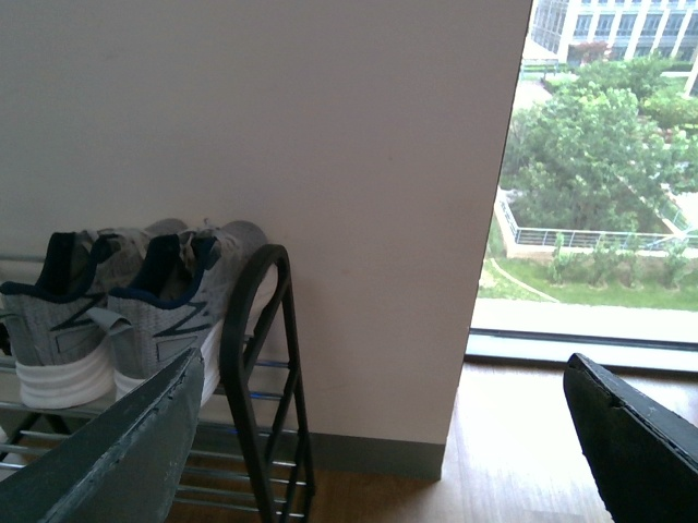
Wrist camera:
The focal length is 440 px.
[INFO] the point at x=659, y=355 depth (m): 1.126
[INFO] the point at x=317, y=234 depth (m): 0.547
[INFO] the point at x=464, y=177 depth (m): 0.497
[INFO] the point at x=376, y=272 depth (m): 0.569
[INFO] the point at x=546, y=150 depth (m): 0.855
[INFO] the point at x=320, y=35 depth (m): 0.431
